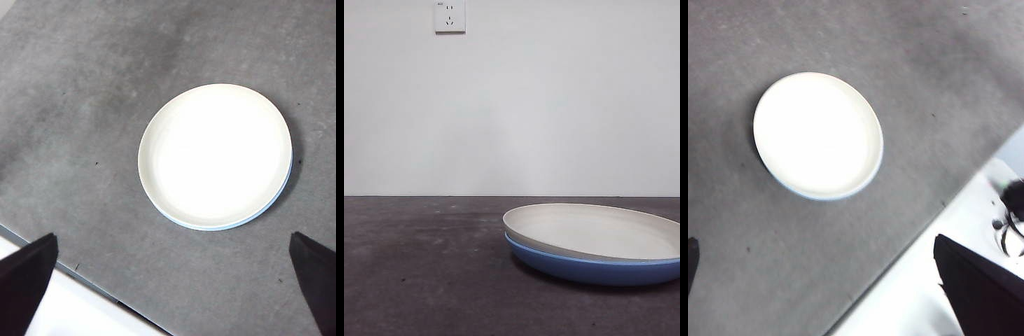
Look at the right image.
- Tell me how far the end effector's fingertips are from the white plate at 818,135. (in mm) Reply in plain English.
- 391 mm from the fingertips.
